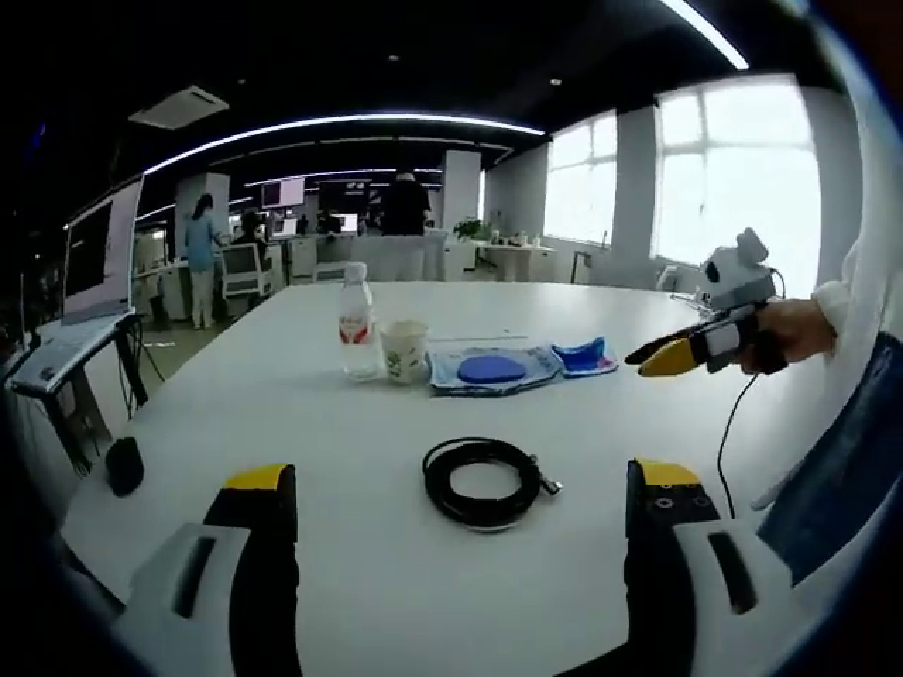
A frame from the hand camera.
real length of the paper cup? Reply in plain English.
0.10 m, roughly.
0.1 m of clearance, enough for the paper cup?
yes
Roughly how far is the paper cup at (x=402, y=339) from the thin white strip at (x=361, y=116) in the actual scene? Reply in plain English.
Close to 4.40 m.
How far is the thin white strip at (x=361, y=116) from where the picture was taken? Reply in plain English.
Maybe 3.20 m.
